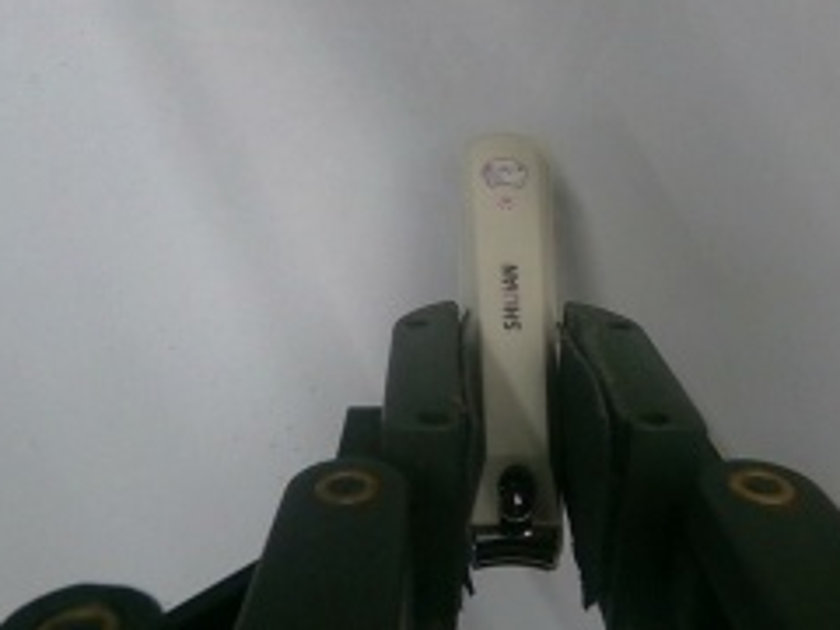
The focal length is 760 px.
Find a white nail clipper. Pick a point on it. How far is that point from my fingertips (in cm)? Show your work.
Where the fingertips would meet: pixel (510, 393), depth ≈ 11.2 cm
White nail clipper: pixel (509, 201), depth ≈ 10.3 cm
Forward = object depth - fingertip depth = 10.3 - 11.2 = -0.9 cm
Right of the fingertips ≈ -0.1 cm
Down from the fingertips ≈ -2.6 cm
Straight-line distance = √(forward² + right² + down²) = √((-0.9)² + (-0.1)² + (-2.6)²) = 2.8 cm
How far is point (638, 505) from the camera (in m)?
0.076
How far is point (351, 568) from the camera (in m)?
0.061
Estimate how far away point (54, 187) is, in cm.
14.8
